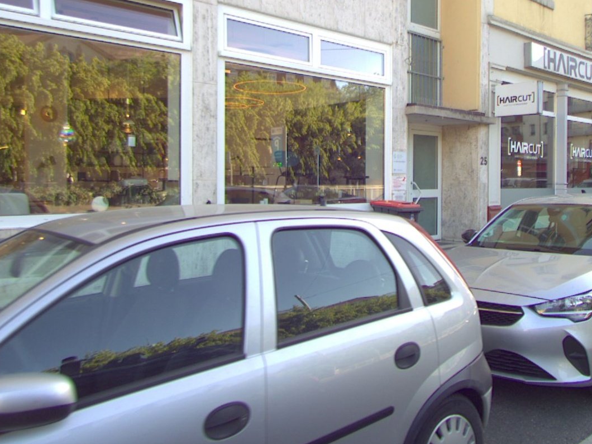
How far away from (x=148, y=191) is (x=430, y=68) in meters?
6.39

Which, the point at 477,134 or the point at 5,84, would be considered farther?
the point at 5,84

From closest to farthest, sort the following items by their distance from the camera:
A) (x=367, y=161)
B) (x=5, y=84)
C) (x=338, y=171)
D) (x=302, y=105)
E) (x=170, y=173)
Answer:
(x=170, y=173), (x=367, y=161), (x=338, y=171), (x=302, y=105), (x=5, y=84)

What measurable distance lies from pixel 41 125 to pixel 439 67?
789 cm

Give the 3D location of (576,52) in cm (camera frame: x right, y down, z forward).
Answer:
(654, -379, 1242)

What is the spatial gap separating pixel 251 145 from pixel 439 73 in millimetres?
4273

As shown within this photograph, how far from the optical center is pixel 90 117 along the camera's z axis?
16.3 meters

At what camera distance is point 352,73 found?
8.26 m

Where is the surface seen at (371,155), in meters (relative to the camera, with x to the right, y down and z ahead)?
(1.28, -1.08, 9.31)

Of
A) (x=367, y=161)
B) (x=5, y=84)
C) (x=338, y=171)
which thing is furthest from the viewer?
(x=5, y=84)

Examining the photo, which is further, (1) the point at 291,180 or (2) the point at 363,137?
(1) the point at 291,180

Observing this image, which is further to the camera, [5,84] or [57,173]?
[5,84]

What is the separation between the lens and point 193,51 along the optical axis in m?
6.64

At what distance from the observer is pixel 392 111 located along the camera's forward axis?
891 centimetres

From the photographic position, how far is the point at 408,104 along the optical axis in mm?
9032

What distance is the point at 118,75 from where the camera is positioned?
1488 centimetres

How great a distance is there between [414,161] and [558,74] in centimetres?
469

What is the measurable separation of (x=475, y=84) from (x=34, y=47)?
333 inches

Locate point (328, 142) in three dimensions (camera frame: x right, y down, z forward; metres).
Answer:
(0.61, -1.42, 10.23)

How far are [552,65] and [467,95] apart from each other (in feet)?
8.91

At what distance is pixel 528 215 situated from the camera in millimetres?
5982

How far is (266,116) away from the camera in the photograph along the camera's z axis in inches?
463

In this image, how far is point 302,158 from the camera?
10.9 m
